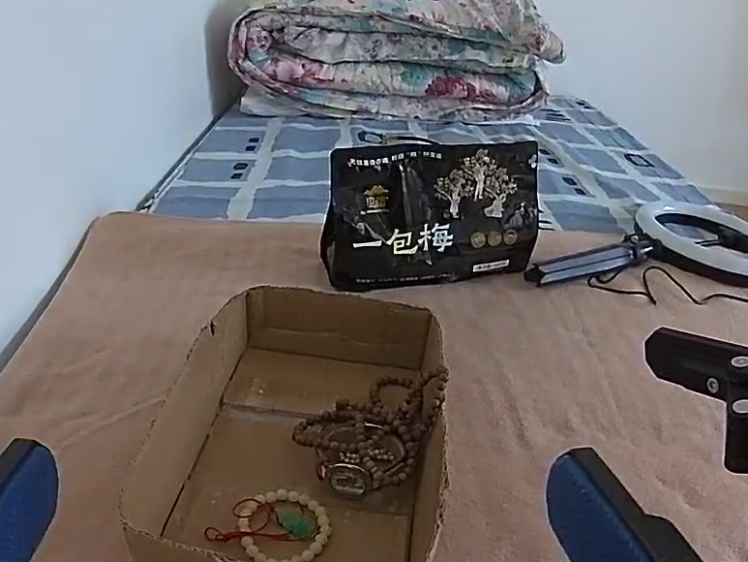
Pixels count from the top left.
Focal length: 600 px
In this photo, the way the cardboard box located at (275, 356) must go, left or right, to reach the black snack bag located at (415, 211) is right.
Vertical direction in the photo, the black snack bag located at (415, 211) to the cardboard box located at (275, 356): down.
